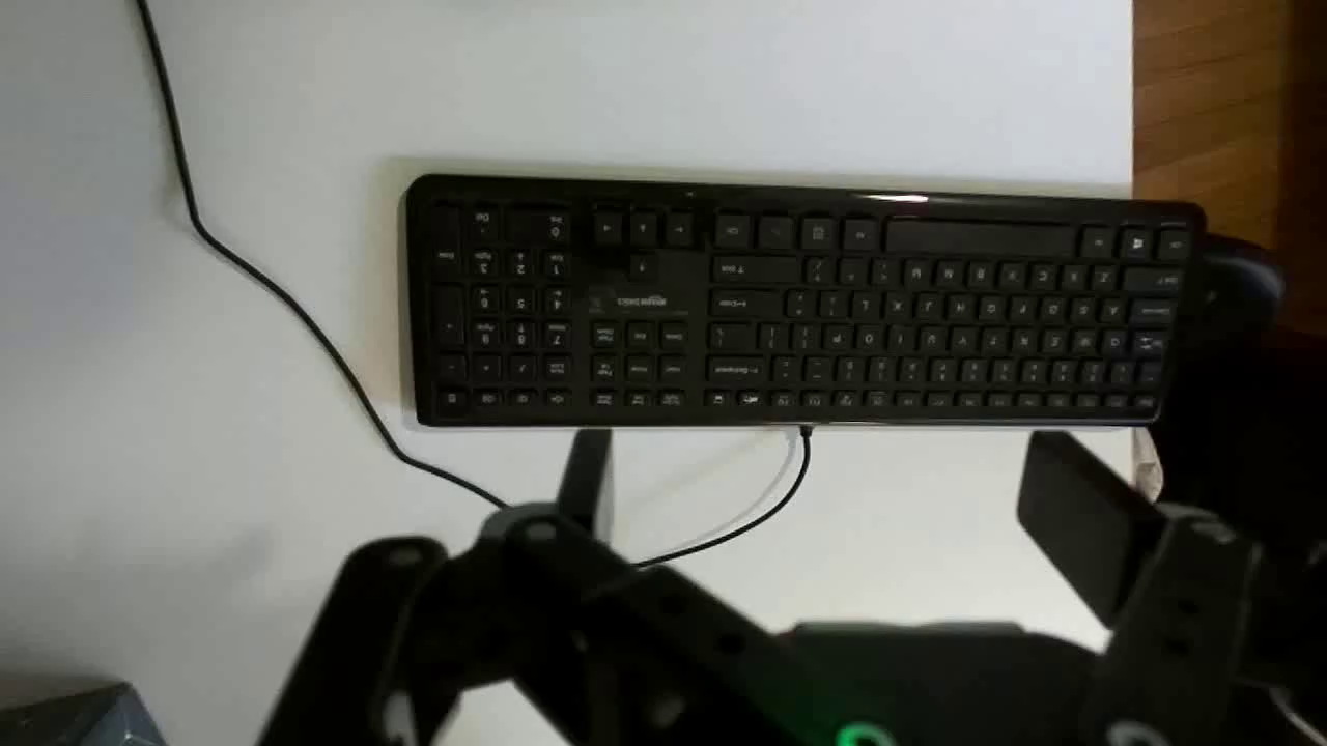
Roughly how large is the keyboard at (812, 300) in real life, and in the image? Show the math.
Physical size: about 45.5 cm
Edge pixels: (410, 300), (1191, 300)
Apparent size = 1191 - 410 = 781 px
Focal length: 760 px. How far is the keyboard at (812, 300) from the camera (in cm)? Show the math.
Depth = focal length * physical size / apparent size = 760 * 45.5 / 781 = 44.3 cm
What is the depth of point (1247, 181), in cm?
136.2
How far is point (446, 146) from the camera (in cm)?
39.7
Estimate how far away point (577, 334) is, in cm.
42.0
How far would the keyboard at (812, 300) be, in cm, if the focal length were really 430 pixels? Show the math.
Depth = focal length * physical size / apparent size = 430 * 45.5 / 781 = 25.1 cm
